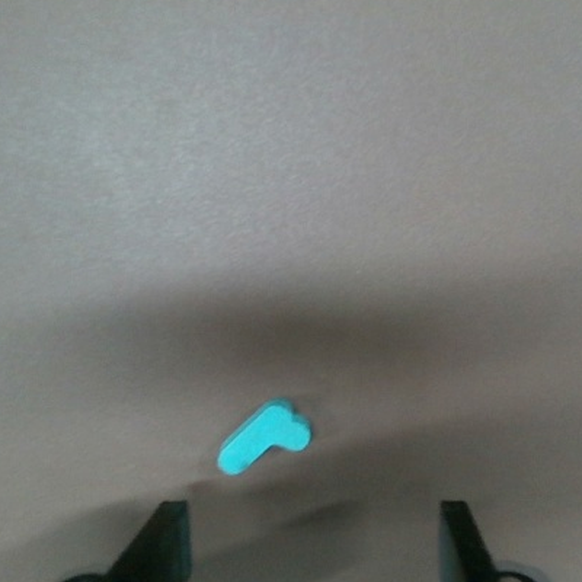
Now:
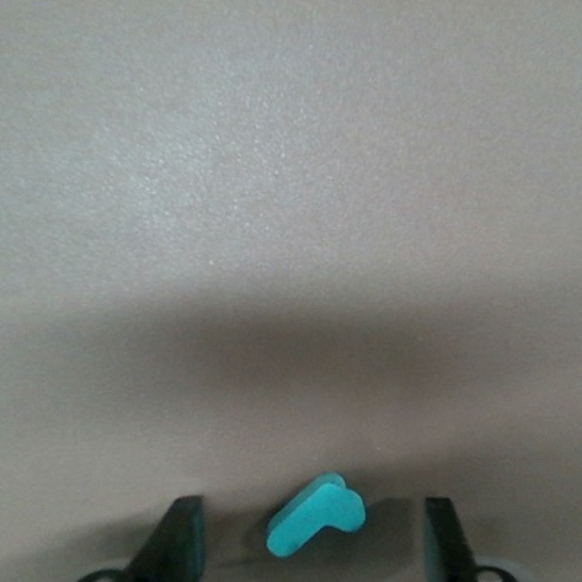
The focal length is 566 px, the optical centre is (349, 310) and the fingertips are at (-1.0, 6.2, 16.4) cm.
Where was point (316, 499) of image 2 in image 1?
[263, 421]
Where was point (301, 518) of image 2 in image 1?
[249, 438]
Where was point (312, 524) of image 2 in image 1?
[260, 444]
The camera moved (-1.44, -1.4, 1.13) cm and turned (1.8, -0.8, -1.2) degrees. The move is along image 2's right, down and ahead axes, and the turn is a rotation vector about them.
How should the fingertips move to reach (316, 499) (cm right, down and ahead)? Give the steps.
Same point in image 1: (263, 421)
Lens distortion: small
With the camera's turn undone = (263, 421) rotated by (-1.8, 0.8, 1.2) degrees = (268, 438)
Shift in y = 438 - 499 = -61 px
Pixels from centre = 438 - 310 = 128 px
Depth = (focal length * move down - pixels from centre * move ahead) / shift = (566 * (-1.4) - 128 * 1.13) / (-61) = (-792.4 - 144.64) / (-61) = -937.04 / (-61) = 15.4 cm
Right of the camera = (x - centre x) * depth / focal length = (316 - 349) * 15.4 / 566 = -0.9 cm
Down from the camera = (y - centre y) * depth / focal length = (499 - 310) * 15.4 / 566 = 5.1 cm
Offset = (right, down, depth) - fingertips = (-0.9, 5.1, 15.4) - (-1.0, 6.2, 16.4) = (0.1, -1.1, -1.0) cm
Would the fingertips close on that exact spot? maybe
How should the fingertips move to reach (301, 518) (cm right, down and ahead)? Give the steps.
Same point in image 1: (249, 438)
Lens distortion: small
With the camera's turn undone = (249, 438) rotated by (-1.8, 0.8, 1.2) degrees = (254, 454)
Shift in y = 454 - 518 = -64 px
Pixels from centre = 454 - 310 = 144 px
Depth = (focal length * move down - pixels from centre * move ahead) / shift = (566 * (-1.4) - 144 * 1.13) / (-64) = (-792.4 - 162.72) / (-64) = -955.12 / (-64) = 14.9 cm
Right of the camera = (x - centre x) * depth / focal length = (301 - 349) * 14.9 / 566 = -1.3 cm
Down from the camera = (y - centre y) * depth / focal length = (518 - 310) * 14.9 / 566 = 5.5 cm
Offset = (right, down, depth) - fingertips = (-1.3, 5.5, 14.9) - (-1.0, 6.2, 16.4) = (-0.3, -0.7, -1.5) cm
Would the fingertips close on that exact spot? yes
